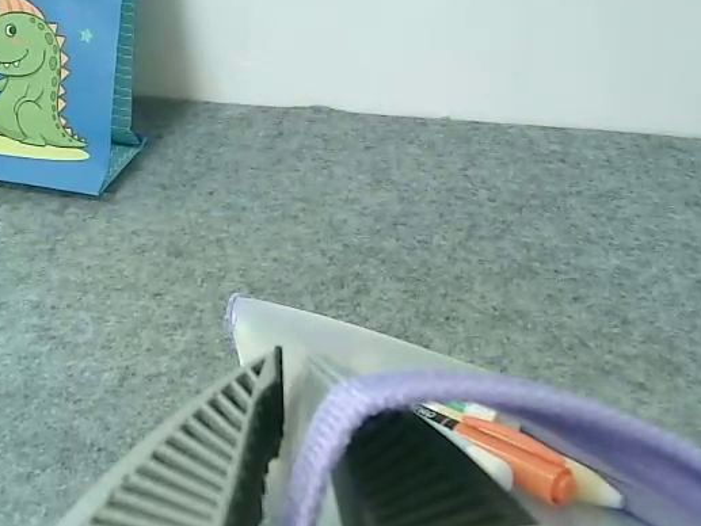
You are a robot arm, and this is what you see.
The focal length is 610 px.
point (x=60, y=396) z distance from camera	12.3 in
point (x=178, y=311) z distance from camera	14.0 in
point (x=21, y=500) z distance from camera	10.7 in
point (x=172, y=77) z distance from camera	20.5 in
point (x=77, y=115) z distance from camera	16.5 in
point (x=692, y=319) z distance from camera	14.1 in
